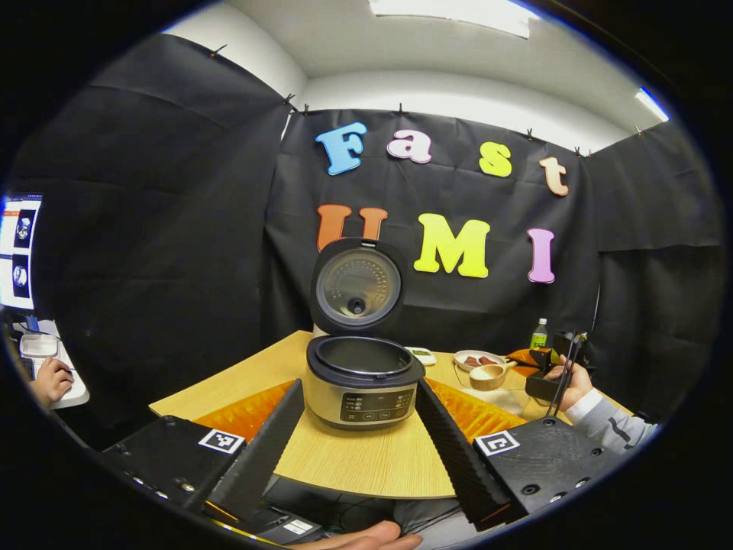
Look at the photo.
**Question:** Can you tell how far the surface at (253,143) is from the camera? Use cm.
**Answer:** About 87.6cm from the camera.

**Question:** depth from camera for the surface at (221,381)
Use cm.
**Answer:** Depth: 42.8cm.

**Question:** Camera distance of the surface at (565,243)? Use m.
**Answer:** It's 0.886m away.

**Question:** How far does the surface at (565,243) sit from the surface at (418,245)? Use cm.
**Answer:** About 75.9cm.

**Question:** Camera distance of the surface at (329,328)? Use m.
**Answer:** About 0.538m.

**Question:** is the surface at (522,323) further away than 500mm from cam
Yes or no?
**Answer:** Yes.

